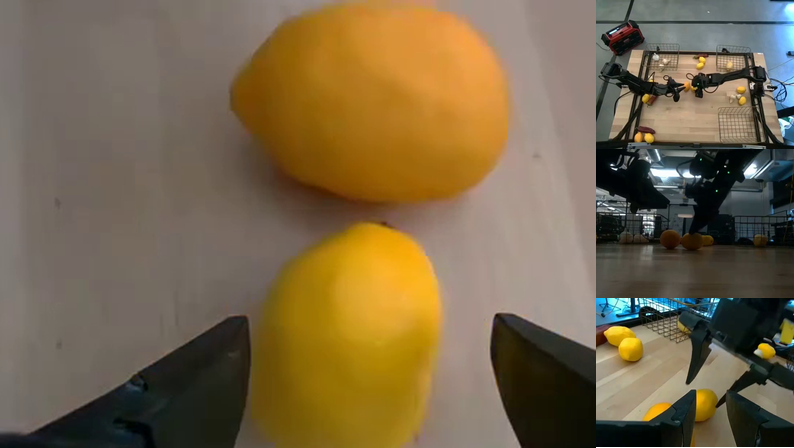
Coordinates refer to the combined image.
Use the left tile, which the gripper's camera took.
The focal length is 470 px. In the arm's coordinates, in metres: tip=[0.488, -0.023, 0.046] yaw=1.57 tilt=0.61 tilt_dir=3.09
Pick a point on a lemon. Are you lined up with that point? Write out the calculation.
Lemon: pixel (347, 351)
Going straight down, the gripper lands at: (366, 340)
Gap right in the picture ≈ -0.005 m
Gap up in the picture ≈ -0.003 m
Picture right, in the arm's axes = (cos(yaw), sin(yaw)) = (cos(1.57), sin(1.57)) = (0.001, 1.000)
Picture up, in the arm's axes = (-sin(yaw), cos(yaw)) = (-1.000, 0.001)
Move = gap right × picture right + gap up × picture up = -0.005 × (0.001, 1.000) + (-0.003) × (-1.000, 0.001) = (0.003, -0.005) m
Goal = tip + move = (0.488, -0.023) + (0.003, -0.005) = (0.491, -0.028) m
Length of the move = √(0.003² + (-0.005)²) = 0.006 m
Lined up (within 0.02 m)? 0.006 < 0.02, so yes
